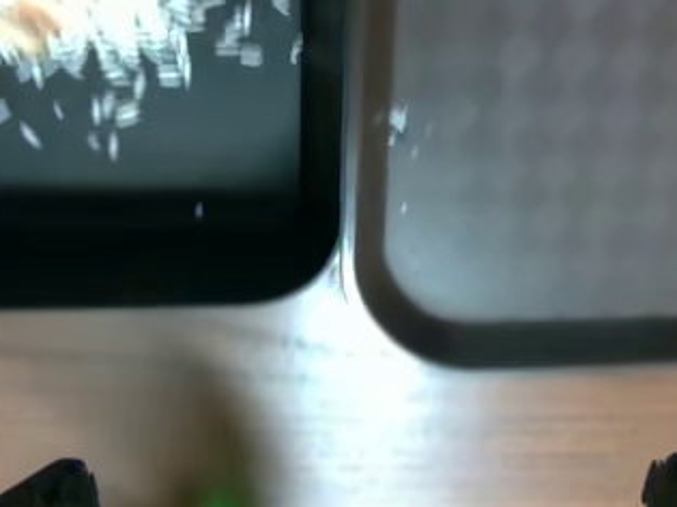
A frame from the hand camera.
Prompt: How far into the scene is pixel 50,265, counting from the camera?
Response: ~0.202 m.

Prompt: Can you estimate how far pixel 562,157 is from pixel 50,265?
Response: ~0.158 m.

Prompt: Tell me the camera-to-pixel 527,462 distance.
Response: ~0.281 m.

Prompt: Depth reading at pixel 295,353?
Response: ~0.250 m.

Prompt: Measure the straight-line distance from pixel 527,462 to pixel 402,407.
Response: ~0.061 m.

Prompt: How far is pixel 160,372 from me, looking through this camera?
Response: ~0.249 m.

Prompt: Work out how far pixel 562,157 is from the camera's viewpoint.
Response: ~0.220 m.

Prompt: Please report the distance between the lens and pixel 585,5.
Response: ~0.199 m.

